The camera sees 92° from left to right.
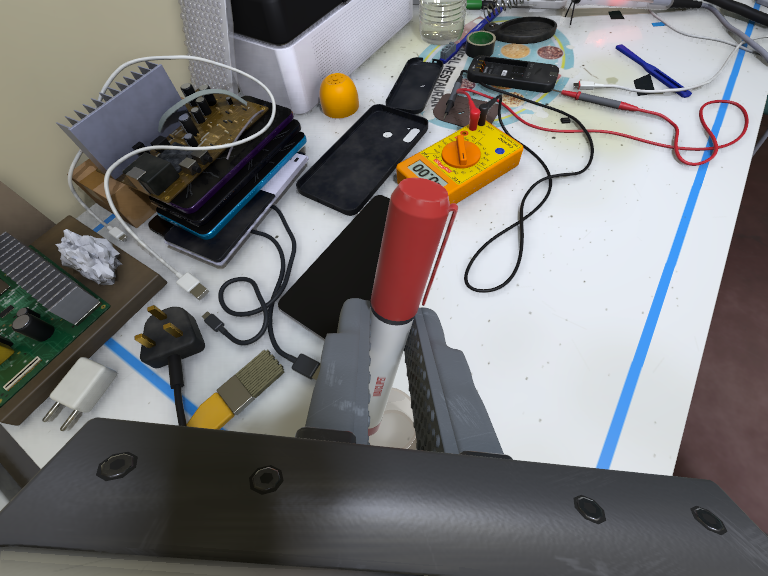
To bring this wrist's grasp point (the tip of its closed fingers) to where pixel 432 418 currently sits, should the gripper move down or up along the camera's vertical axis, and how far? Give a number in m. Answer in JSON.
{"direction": "down", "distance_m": 0.018}

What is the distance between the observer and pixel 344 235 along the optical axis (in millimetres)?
356

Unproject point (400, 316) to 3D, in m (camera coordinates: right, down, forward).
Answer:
(0.006, 0.010, 0.130)

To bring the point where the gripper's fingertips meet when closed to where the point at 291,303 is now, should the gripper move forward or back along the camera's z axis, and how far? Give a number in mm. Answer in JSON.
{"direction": "forward", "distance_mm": 170}

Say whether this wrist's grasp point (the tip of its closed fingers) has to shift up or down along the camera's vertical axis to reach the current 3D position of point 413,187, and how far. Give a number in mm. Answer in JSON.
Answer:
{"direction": "up", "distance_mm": 44}

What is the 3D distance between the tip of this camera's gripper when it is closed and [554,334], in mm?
201

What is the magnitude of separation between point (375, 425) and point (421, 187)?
12.6 cm

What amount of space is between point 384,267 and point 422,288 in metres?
0.02

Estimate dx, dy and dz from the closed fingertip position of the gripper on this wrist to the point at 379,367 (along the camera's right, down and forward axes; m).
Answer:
(-0.003, 0.017, -0.002)

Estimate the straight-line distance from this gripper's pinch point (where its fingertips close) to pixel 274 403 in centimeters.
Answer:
17.7

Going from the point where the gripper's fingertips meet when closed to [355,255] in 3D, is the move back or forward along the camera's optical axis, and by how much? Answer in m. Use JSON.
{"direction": "forward", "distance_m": 0.191}

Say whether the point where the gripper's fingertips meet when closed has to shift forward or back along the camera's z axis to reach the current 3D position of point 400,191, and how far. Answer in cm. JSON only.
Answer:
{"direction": "back", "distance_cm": 4.8}

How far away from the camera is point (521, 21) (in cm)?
53.6

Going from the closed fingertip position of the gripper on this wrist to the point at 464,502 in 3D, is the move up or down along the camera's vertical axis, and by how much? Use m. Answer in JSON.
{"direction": "down", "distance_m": 0.018}

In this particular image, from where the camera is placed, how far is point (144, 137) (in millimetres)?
373

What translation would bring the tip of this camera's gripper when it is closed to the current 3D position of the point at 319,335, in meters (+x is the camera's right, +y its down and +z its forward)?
(-0.055, 0.024, 0.153)

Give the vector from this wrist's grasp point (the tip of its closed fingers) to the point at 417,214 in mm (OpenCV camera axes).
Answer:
(8, -35, -50)

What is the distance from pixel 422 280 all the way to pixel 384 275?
0.01 m

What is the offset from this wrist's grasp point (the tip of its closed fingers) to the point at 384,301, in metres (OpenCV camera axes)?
(-0.001, -0.010, -0.025)

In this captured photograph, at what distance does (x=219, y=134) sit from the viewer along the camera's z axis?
389 millimetres
